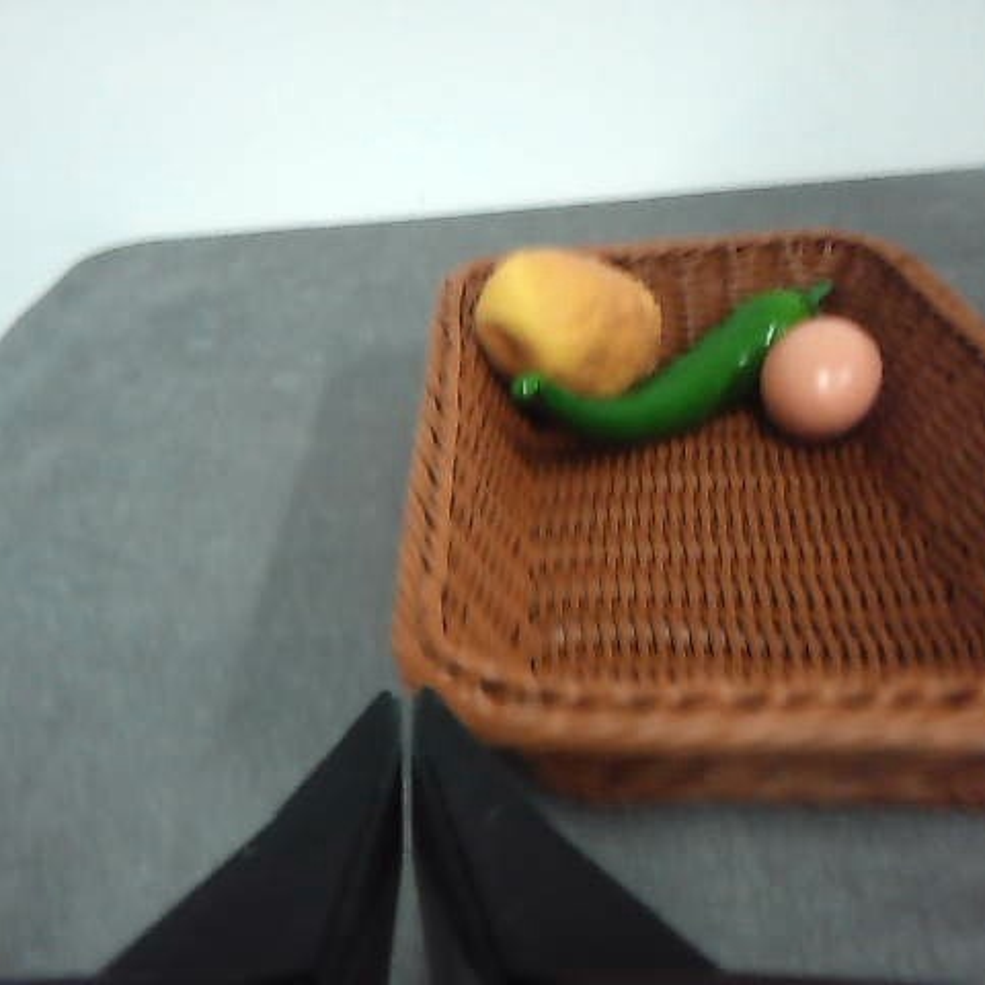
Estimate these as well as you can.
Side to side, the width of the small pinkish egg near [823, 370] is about 0.047 meters.
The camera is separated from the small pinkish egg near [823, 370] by 0.347 meters.
